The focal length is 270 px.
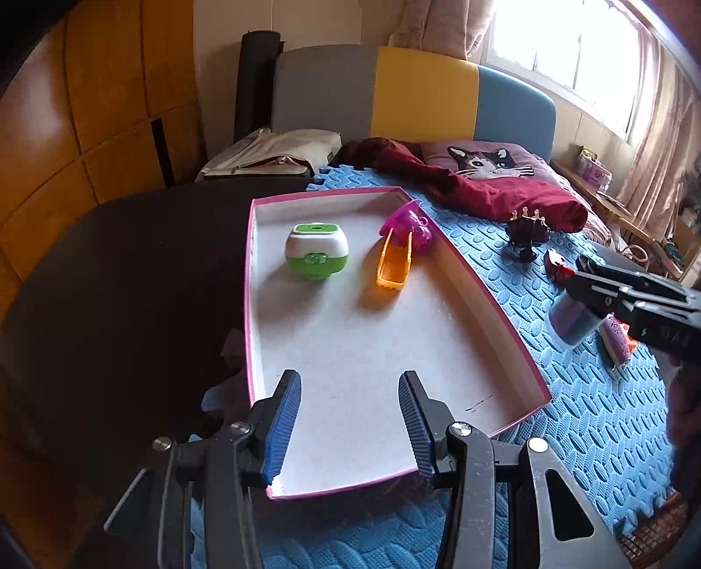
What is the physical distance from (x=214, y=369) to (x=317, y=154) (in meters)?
0.55

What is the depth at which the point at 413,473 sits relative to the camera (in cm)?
14.0

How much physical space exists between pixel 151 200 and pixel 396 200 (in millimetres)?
498

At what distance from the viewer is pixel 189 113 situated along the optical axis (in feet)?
2.86

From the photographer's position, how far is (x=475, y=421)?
16.0 centimetres

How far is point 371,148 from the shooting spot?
584 millimetres

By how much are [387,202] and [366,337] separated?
203 mm

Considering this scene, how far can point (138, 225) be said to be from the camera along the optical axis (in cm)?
35.7

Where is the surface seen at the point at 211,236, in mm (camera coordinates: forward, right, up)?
(314, -180, 92)

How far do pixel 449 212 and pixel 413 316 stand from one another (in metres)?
0.22

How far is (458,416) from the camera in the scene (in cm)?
16.3

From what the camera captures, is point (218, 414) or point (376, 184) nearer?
point (218, 414)

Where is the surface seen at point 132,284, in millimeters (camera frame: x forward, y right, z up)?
(256, -270, 27)

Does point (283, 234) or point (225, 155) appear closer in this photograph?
point (283, 234)

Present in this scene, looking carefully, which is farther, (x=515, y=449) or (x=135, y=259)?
(x=135, y=259)

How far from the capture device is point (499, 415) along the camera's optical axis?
0.532ft

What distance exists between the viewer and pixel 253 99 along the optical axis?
2.606ft

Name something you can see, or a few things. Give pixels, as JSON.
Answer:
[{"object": "blue foam mat", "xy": [583, 420]}]
